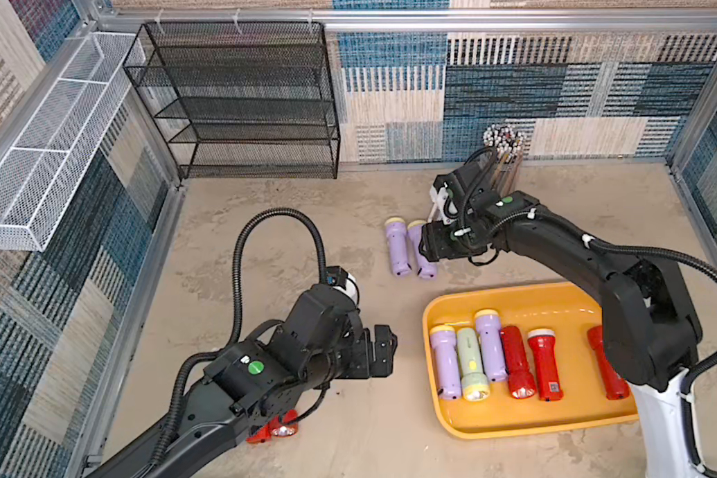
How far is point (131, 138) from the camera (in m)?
1.095
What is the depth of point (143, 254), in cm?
113.3
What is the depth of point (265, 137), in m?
1.189
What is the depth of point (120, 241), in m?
1.039
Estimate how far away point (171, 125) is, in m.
1.158
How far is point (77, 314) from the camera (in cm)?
89.6
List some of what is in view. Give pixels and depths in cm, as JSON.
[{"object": "black mesh shelf rack", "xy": [228, 95], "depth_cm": 111.0}]
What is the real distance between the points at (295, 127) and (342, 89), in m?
0.149
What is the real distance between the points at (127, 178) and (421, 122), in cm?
62.8
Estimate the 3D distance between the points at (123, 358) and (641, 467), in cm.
92.5
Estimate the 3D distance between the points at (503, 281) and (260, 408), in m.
0.605
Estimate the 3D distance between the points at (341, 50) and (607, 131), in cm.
62.6
